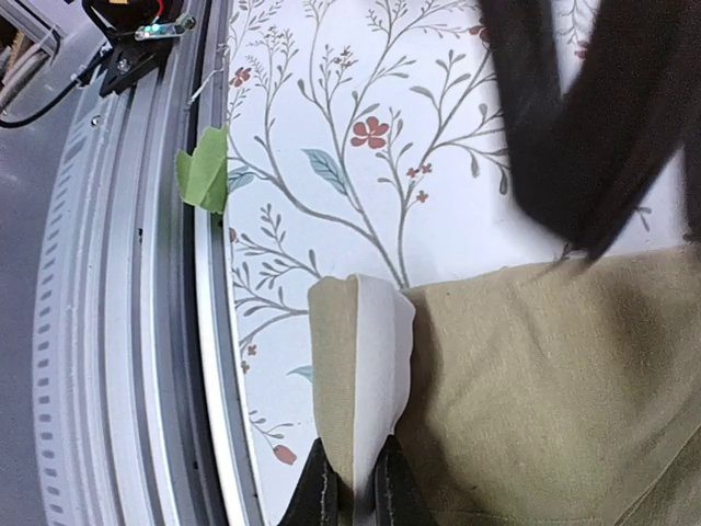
How far do I need to slide sideways to line up with the cloth at (553, 411)? I need it in millimetres. Reply in plain English. Answer: Lining my fingers up with the cloth at (553, 411) takes a sideways move of 51 mm to the right.
